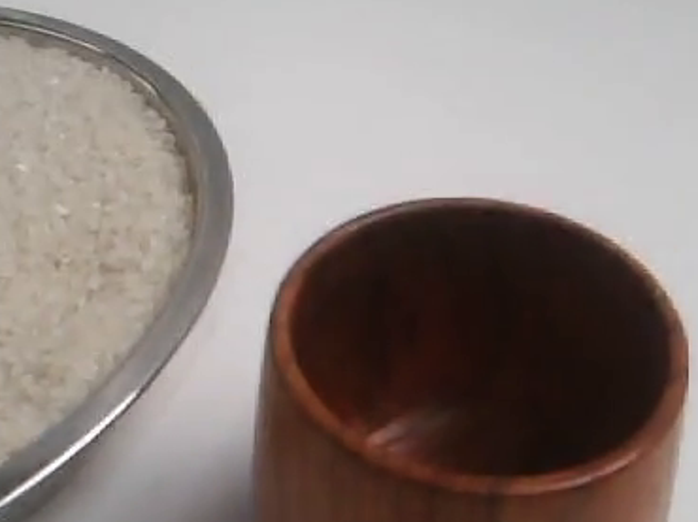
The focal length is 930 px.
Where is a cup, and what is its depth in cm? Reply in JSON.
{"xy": [465, 483], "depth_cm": 12.6}
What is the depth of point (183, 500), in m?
0.217
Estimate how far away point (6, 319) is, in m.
0.217
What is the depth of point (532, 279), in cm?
17.2
